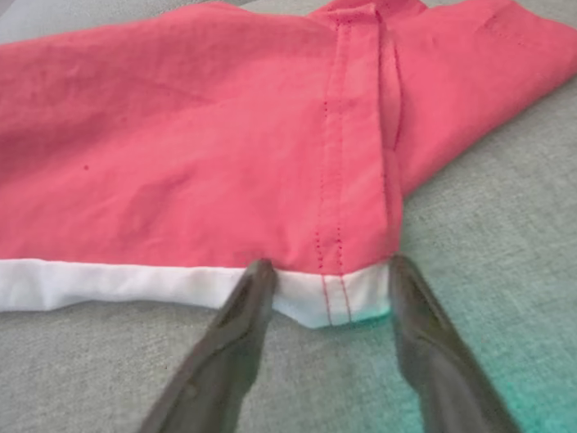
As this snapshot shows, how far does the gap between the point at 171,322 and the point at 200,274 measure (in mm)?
17

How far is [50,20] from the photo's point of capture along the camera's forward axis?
0.52 meters

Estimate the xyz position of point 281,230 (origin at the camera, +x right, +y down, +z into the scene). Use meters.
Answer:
(-0.002, 0.004, 0.117)

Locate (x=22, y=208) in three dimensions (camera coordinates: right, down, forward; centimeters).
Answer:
(-8.8, -0.3, 14.0)

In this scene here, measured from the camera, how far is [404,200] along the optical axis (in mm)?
125

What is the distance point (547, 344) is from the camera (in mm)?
89

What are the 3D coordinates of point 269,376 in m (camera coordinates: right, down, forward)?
(-0.005, 0.040, 0.100)

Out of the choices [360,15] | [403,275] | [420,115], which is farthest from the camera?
[360,15]

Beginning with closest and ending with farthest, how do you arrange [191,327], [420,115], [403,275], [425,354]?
1. [425,354]
2. [403,275]
3. [191,327]
4. [420,115]

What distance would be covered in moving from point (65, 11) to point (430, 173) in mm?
561

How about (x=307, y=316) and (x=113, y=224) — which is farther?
(x=113, y=224)

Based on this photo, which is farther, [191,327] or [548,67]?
[548,67]

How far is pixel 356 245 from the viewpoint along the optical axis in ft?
0.35

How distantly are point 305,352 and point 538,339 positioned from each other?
0.187 ft

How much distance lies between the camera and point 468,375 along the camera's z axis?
2.60 inches

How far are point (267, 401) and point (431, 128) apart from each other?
0.10 m

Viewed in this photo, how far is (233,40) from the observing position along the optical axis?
0.544ft

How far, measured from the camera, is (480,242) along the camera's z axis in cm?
11.0

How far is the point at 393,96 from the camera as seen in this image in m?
0.14

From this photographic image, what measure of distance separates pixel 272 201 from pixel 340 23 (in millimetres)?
100

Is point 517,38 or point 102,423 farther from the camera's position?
point 517,38

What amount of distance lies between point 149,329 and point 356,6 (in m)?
0.16

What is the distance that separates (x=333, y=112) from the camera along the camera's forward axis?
140mm
